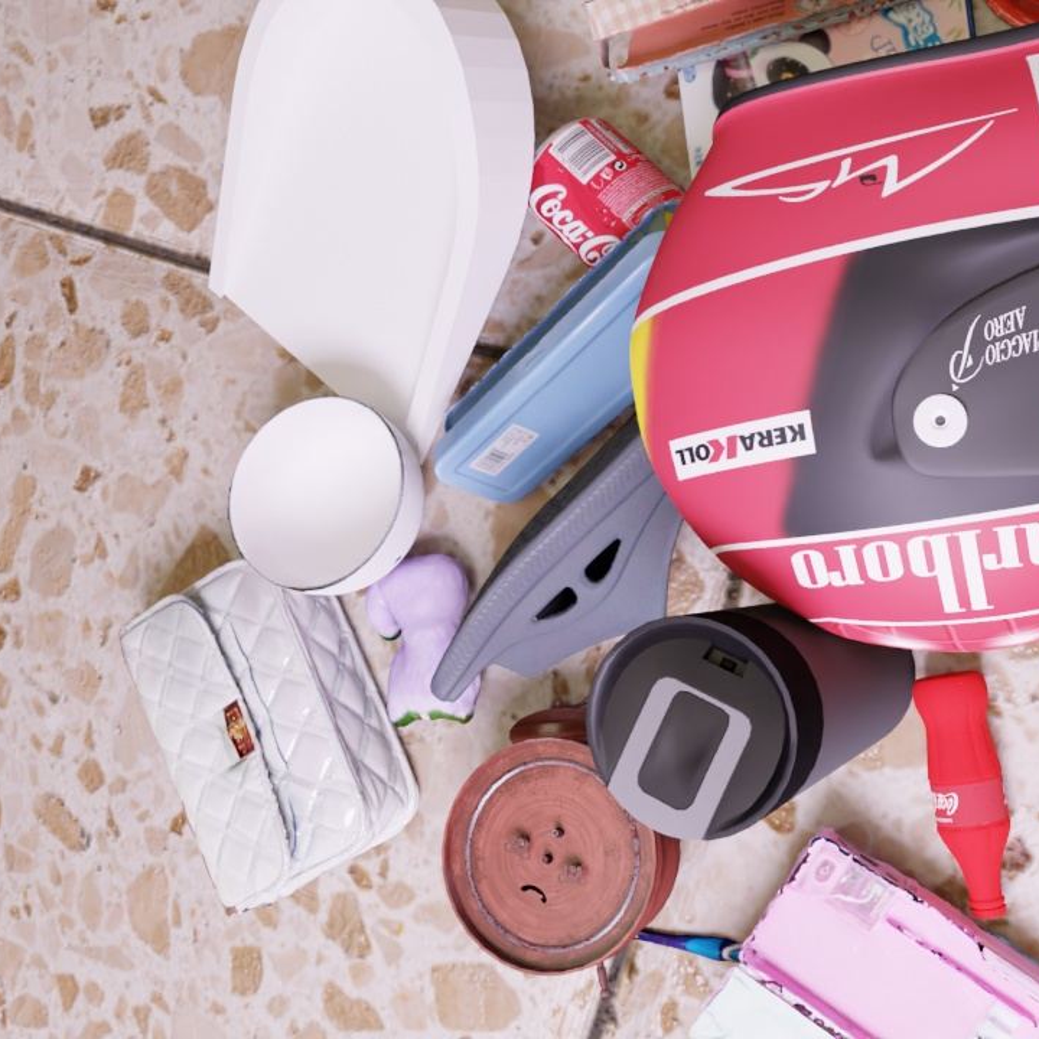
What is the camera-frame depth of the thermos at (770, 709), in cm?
58.5
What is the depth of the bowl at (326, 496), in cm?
76.7
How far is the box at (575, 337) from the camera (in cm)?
70.2
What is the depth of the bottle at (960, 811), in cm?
65.3
